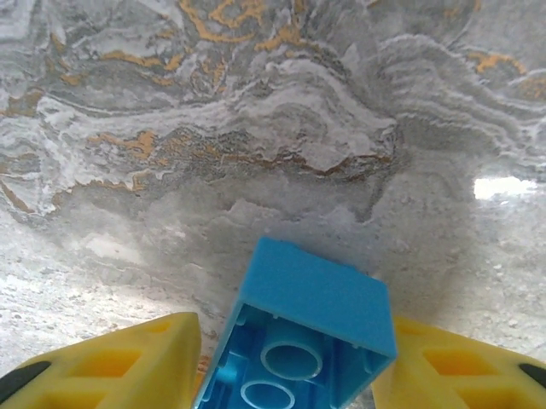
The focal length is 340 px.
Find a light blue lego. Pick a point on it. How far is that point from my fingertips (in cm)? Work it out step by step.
Where the fingertips would meet: pixel (281, 330), depth ≈ 9.3 cm
Light blue lego: pixel (308, 338), depth ≈ 6.9 cm
Forward = object depth - fingertip depth = 6.9 - 9.3 = -2.4 cm
Right of the fingertips ≈ 0.5 cm
Down from the fingertips ≈ -0.7 cm
Distance = √(forward² + right² + down²) = √((-2.4)² + 0.5² + (-0.7)²) = 2.5 cm
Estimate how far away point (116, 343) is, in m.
0.07
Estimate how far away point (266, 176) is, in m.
0.07
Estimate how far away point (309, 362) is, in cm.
7.3
